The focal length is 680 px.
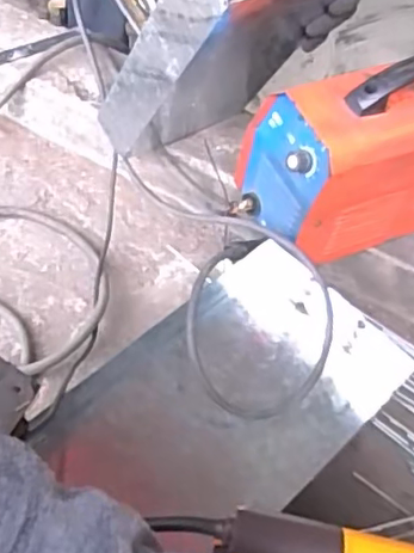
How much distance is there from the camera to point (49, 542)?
262 mm

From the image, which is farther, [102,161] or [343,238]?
[102,161]

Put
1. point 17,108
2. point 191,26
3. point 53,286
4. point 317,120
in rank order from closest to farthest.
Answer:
point 191,26 → point 317,120 → point 53,286 → point 17,108

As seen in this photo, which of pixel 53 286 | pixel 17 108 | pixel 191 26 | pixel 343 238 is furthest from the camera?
pixel 17 108

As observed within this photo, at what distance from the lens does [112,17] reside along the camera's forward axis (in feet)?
4.38

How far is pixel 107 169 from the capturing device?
1060 millimetres

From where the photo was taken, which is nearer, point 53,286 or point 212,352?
point 212,352

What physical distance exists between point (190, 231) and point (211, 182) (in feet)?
0.30

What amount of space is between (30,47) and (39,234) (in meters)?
0.31

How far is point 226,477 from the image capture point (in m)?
0.75

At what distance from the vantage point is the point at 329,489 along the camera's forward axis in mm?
823

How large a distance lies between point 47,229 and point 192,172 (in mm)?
234

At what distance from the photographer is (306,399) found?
0.79 metres

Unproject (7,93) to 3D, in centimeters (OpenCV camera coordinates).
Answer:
(-31.6, -29.0, 104.0)

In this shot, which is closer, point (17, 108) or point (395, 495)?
point (395, 495)

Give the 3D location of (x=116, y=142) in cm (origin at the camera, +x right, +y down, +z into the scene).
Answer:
(-12.4, -18.3, 90.9)

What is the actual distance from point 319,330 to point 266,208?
164 millimetres

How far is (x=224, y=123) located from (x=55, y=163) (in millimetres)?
279

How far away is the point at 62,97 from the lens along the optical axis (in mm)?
1006

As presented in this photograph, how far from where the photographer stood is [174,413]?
0.77 m

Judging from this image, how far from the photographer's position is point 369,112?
0.75m

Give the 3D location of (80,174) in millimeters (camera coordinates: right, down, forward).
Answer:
(-200, -161, 1052)

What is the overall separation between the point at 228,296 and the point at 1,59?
0.54 meters
